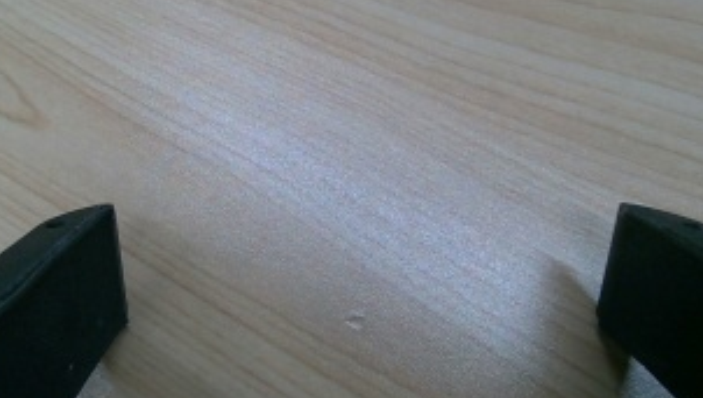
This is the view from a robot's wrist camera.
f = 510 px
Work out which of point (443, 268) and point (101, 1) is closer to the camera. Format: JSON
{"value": "point (443, 268)"}
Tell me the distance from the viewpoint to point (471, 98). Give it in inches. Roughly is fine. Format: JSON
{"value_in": 5}
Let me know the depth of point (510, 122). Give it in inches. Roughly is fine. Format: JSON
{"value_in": 5}
